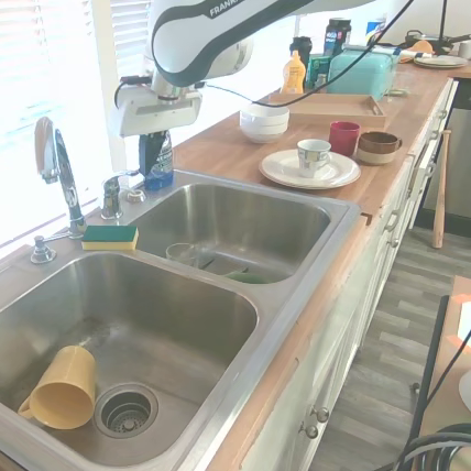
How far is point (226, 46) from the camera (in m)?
0.574
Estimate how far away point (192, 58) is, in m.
0.585
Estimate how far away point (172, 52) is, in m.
0.588
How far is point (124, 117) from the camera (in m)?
0.723
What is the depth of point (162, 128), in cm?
80.8
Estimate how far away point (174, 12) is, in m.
0.580
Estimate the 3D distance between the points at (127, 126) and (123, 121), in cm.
1.2
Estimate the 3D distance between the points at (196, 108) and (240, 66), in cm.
17.4
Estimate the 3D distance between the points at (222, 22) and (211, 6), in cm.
2.4
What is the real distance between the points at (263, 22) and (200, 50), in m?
0.087
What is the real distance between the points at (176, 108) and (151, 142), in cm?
7.7
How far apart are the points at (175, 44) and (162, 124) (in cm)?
22.5
